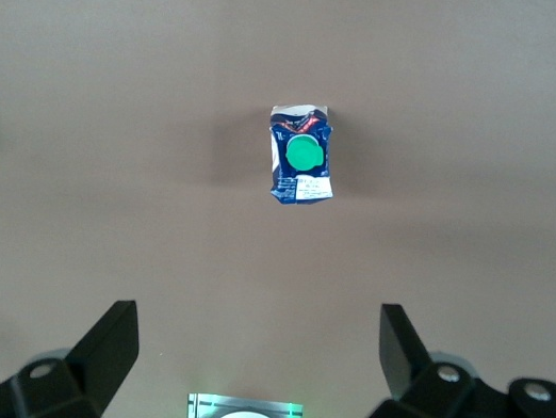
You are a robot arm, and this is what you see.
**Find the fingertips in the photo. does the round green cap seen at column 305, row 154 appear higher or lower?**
higher

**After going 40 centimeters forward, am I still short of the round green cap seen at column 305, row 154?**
no

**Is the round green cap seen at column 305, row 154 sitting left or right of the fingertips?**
right

